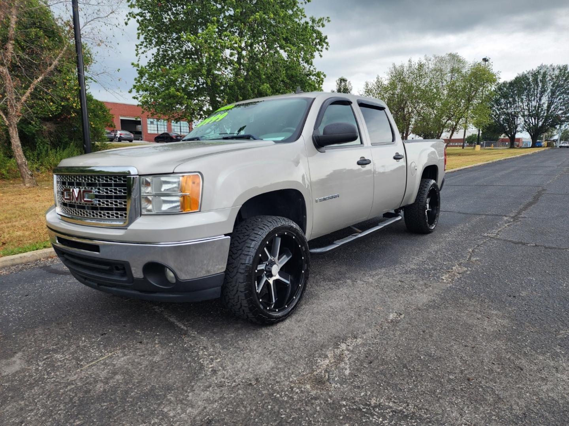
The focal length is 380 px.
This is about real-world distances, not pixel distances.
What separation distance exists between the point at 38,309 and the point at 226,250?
2.00 m

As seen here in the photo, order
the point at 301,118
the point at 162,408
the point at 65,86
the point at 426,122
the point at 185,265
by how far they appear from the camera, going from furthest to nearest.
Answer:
the point at 426,122 > the point at 65,86 > the point at 301,118 > the point at 185,265 > the point at 162,408

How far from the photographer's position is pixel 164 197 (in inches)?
94.2

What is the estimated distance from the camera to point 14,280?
13.2ft

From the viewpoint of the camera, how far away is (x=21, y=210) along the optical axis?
7.63 meters

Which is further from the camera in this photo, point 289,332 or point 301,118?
point 301,118

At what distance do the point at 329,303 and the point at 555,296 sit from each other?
2.01 metres

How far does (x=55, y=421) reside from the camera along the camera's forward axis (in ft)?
6.27

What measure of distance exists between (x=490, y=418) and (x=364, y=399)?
616 millimetres

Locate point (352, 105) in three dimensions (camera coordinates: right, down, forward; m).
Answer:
(0.76, -1.21, 4.21)

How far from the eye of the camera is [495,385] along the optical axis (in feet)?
6.96

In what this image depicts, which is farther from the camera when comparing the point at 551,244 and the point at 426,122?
the point at 426,122

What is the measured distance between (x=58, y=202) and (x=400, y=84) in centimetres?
4295

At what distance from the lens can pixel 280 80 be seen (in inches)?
765

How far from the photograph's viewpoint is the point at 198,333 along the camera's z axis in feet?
9.05

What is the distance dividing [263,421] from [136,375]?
0.90 metres

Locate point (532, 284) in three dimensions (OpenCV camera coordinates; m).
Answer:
(2.39, 0.69, 3.61)

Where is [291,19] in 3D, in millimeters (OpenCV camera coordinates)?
(400, -10586, 20547)

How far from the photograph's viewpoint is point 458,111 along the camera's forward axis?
4309cm

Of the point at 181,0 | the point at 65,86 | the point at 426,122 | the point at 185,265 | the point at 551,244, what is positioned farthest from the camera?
the point at 426,122

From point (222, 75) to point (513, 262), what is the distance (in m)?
17.0

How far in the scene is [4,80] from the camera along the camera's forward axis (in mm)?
10977

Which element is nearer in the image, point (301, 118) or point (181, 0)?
point (301, 118)
